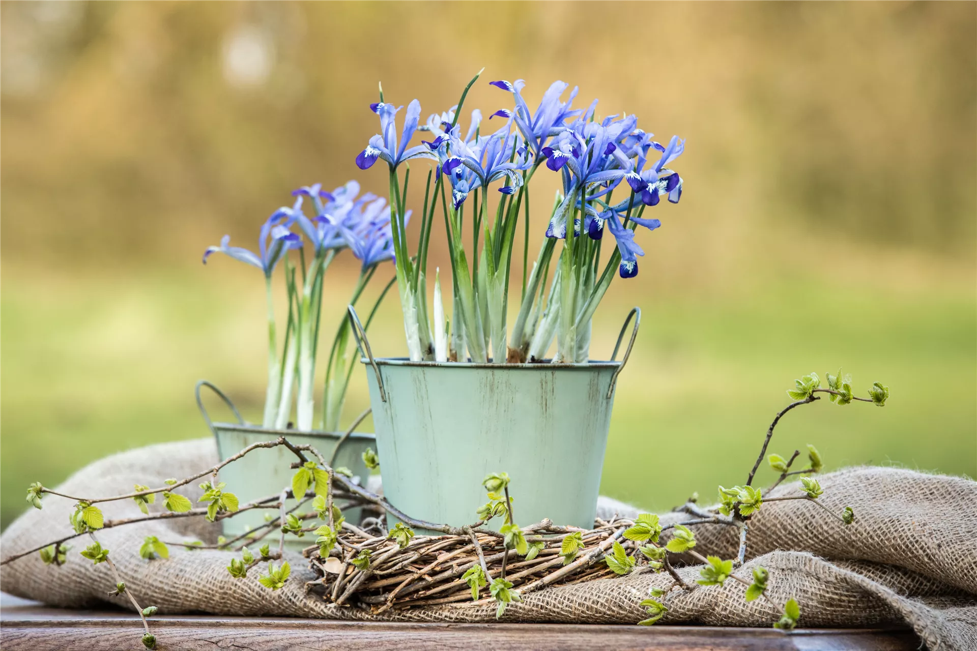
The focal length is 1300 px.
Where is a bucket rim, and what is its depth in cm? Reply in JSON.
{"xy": [498, 366], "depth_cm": 71.2}
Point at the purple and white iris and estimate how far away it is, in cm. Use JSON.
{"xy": [266, 244], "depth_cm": 89.2}
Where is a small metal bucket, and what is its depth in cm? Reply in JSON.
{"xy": [492, 434], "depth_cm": 72.2}
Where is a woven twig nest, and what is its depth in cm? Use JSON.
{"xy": [451, 562], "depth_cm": 70.7}
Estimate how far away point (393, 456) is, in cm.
75.6
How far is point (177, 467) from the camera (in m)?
0.990
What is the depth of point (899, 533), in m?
0.703
